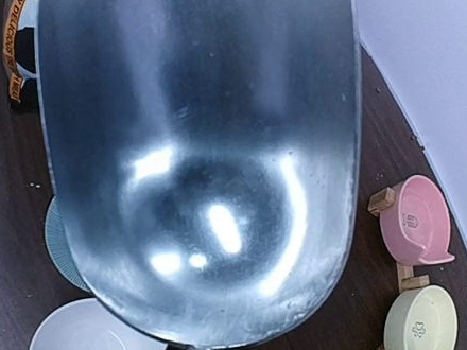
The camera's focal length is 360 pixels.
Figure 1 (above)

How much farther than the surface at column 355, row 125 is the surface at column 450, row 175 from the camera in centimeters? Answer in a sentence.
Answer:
The extra depth of the surface at column 450, row 175 over the surface at column 355, row 125 is 49.5 centimeters.
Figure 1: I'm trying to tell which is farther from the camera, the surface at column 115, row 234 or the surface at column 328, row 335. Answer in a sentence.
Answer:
Out of the surface at column 115, row 234 and the surface at column 328, row 335, the one further from the camera is the surface at column 328, row 335.
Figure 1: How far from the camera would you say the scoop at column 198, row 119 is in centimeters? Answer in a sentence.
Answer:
From where the picture was taken, the scoop at column 198, row 119 is about 11.6 centimeters away.
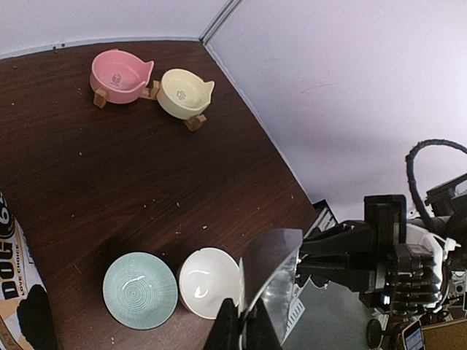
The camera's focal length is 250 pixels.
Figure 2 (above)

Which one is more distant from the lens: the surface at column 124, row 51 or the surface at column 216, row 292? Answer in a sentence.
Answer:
Comparing the surface at column 124, row 51 with the surface at column 216, row 292, the object at greater depth is the surface at column 124, row 51.
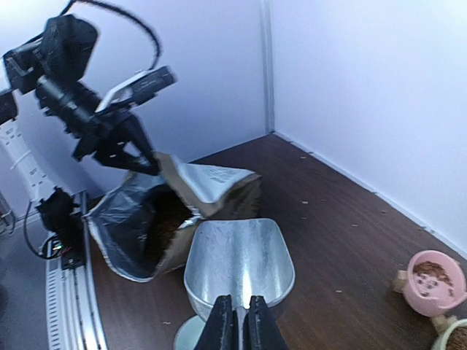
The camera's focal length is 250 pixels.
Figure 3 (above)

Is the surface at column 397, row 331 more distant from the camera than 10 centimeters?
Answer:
Yes
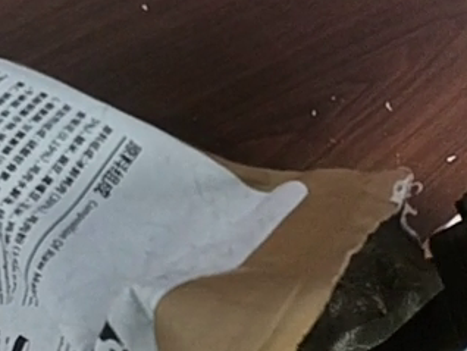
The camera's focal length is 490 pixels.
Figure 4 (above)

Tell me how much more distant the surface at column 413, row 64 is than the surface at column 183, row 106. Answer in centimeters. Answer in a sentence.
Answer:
Seen from the camera, the surface at column 413, row 64 lies further off than the surface at column 183, row 106 by about 5.7 centimeters.
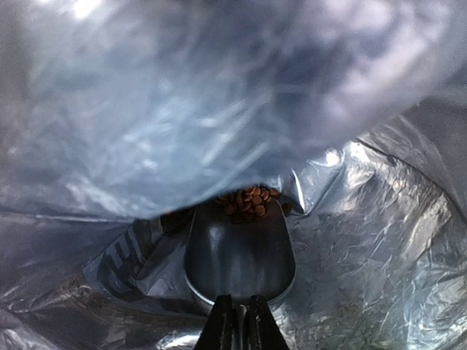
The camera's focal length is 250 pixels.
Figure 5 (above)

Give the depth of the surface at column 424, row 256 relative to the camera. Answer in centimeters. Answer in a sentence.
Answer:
Measured from the camera, the surface at column 424, row 256 is 15.1 centimeters away.
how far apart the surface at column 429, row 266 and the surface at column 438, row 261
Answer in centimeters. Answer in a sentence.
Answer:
Measured in 3D, the distance from the surface at column 429, row 266 to the surface at column 438, row 261 is 1.1 centimeters.
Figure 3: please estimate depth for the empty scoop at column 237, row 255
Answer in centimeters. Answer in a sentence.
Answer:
From the lens, the empty scoop at column 237, row 255 is about 13.3 centimeters away.
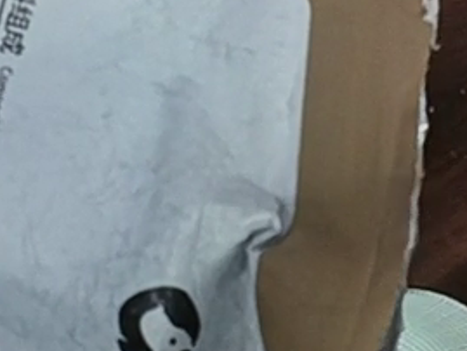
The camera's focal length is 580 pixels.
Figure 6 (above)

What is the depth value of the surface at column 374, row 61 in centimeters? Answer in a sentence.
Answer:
The depth of the surface at column 374, row 61 is 12.1 centimeters.
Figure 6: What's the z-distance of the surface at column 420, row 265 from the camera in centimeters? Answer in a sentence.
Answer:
The z-distance from the camera to the surface at column 420, row 265 is 26.6 centimeters.
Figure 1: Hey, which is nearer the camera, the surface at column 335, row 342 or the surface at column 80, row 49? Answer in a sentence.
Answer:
Between the surface at column 335, row 342 and the surface at column 80, row 49, the one that comes first in depth is the surface at column 80, row 49.
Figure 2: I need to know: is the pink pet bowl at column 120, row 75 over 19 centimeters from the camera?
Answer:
Yes
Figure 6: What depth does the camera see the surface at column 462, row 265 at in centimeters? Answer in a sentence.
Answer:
The surface at column 462, row 265 appears at a camera distance of 26.9 centimeters.
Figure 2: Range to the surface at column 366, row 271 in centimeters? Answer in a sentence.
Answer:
The z-distance from the camera to the surface at column 366, row 271 is 16.5 centimeters.
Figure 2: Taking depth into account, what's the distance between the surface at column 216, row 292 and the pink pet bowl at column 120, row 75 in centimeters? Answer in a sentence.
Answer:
Measured in 3D, the distance from the surface at column 216, row 292 to the pink pet bowl at column 120, row 75 is 48.0 centimeters.
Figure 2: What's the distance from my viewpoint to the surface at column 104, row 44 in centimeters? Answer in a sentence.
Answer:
Measured from the camera, the surface at column 104, row 44 is 48.7 centimeters away.
